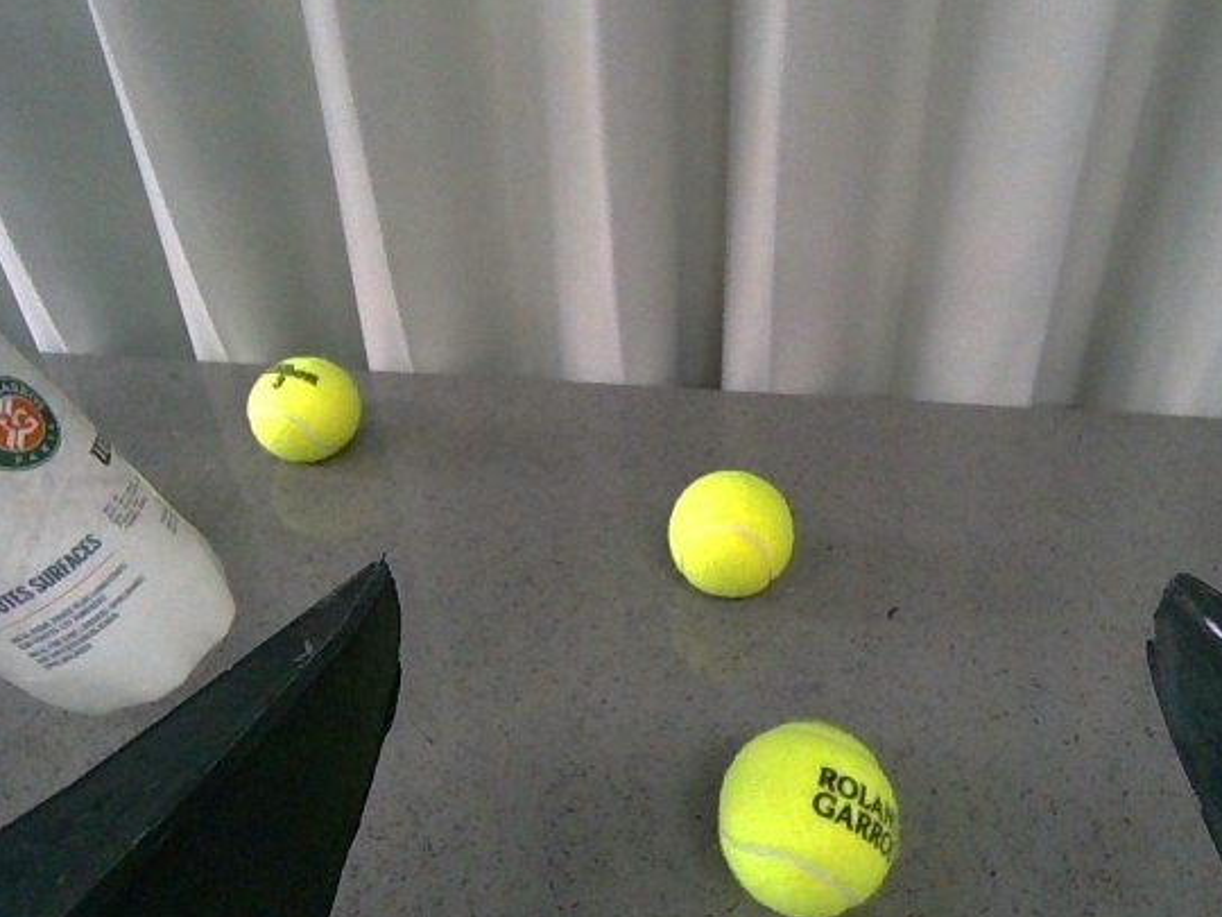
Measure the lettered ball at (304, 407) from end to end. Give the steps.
True span ≈ 6.6 cm
Edge pixels: (304, 358), (304, 460)
Span in the image = 460 − 358 = 102 px
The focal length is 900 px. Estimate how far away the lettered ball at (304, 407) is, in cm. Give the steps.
Distance from the camera = focal length × true span / span in the image = 900 × 6.6 / 102 = 58.2 cm
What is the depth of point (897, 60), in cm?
57.6
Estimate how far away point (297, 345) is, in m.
0.752
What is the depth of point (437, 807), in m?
0.385
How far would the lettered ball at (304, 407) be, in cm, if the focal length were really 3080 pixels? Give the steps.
Distance from the camera = focal length × true span / span in the image = 3080 × 6.6 / 102 = 199.3 cm
